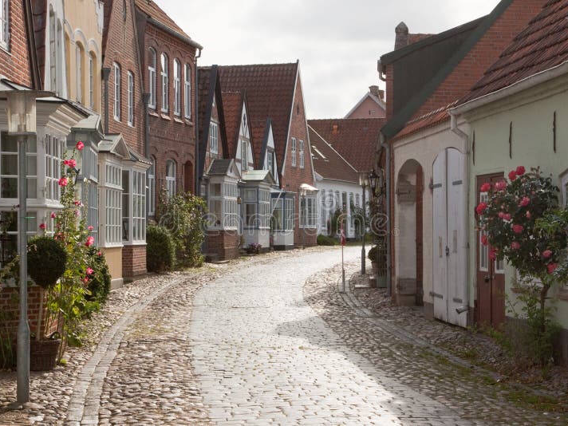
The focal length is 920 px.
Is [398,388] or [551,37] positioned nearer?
[398,388]

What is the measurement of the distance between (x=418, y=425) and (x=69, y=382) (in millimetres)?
3783

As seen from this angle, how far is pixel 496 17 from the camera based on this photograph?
15.6m

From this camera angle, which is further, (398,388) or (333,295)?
(333,295)

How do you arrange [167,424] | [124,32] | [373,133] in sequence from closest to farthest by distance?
1. [167,424]
2. [124,32]
3. [373,133]

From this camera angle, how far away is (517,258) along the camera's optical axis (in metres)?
9.69

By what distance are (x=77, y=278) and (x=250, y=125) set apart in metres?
29.7

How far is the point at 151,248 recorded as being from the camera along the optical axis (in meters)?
24.5

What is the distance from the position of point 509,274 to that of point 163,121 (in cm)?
1814

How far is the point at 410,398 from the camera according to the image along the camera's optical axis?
8.25 metres

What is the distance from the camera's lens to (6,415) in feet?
24.5

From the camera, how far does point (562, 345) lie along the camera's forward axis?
969 centimetres

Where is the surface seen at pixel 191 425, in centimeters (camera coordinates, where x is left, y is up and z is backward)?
(72, -165, -713)

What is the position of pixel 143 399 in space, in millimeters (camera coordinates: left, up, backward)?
(1267, -1676, -8251)

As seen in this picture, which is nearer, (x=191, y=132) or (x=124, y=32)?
(x=124, y=32)

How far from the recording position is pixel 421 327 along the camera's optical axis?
550 inches

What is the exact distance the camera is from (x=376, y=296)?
19.3m

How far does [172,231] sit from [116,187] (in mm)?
6437

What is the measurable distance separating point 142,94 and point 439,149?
1336cm

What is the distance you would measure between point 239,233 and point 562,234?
1136 inches

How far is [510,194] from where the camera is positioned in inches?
390

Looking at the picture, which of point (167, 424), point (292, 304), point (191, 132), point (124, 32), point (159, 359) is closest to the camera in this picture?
point (167, 424)

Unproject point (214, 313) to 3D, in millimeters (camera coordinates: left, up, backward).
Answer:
(1188, -1717, -15611)
